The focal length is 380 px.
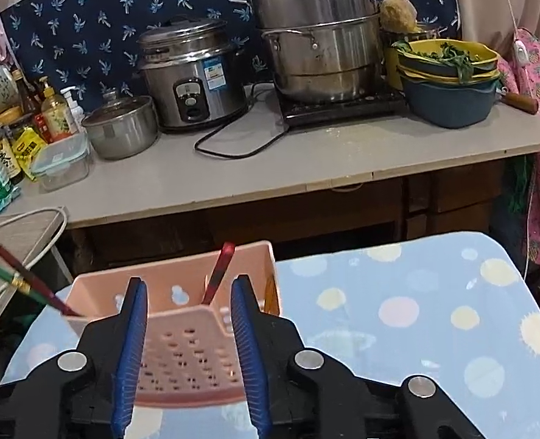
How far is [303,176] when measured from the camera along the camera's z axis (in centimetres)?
63.7

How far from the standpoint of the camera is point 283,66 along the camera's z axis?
0.77 meters

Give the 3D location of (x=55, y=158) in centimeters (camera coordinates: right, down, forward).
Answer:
(-49.1, -14.1, 76.1)

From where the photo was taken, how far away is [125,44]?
1.01m

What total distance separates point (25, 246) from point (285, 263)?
0.43 metres

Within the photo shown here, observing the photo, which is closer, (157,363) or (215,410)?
(157,363)

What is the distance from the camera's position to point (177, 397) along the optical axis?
1.130ft

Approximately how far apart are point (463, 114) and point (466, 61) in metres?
0.12

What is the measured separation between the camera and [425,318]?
1.289 ft

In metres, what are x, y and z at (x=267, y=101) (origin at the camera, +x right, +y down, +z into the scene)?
(0.000, -0.326, 1.015)

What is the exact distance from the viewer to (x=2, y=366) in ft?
1.73

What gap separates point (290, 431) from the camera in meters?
0.07

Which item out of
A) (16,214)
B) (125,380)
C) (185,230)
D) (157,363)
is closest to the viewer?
(125,380)

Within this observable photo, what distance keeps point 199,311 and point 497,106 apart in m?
0.85

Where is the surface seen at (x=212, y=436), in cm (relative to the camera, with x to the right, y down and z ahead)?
(-4.5, 21.0, 31.9)

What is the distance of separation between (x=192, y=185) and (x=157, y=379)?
1.351 ft

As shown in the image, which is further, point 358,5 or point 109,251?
point 109,251

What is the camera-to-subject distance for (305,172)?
648 mm

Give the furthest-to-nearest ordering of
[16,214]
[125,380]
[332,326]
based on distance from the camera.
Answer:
[16,214]
[332,326]
[125,380]

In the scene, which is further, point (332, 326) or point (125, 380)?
point (332, 326)

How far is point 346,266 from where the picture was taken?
19.20 inches

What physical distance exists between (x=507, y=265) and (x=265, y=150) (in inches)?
19.80

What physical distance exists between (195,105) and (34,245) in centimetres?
48.6
